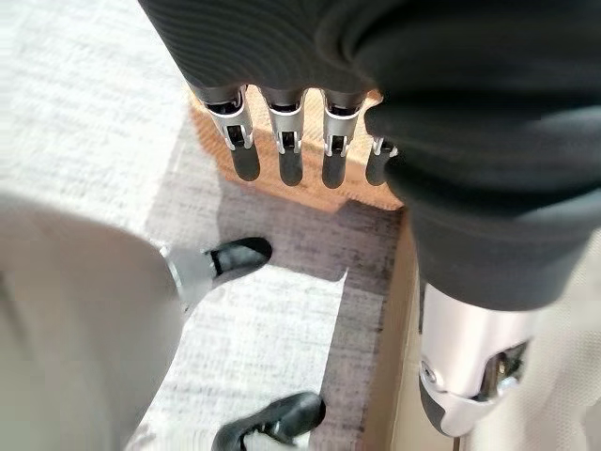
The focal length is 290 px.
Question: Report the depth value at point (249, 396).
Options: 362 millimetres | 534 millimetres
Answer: 534 millimetres

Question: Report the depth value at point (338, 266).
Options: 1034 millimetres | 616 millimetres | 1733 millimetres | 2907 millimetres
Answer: 616 millimetres

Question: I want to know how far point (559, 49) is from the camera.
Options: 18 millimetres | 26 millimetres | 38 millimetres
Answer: 38 millimetres

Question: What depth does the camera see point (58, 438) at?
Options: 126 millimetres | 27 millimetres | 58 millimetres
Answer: 126 millimetres

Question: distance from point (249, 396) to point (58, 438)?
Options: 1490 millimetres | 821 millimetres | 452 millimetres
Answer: 452 millimetres

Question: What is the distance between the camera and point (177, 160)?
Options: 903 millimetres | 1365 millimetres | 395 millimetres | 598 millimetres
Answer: 598 millimetres

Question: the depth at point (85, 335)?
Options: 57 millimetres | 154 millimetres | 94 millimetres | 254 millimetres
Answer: 154 millimetres

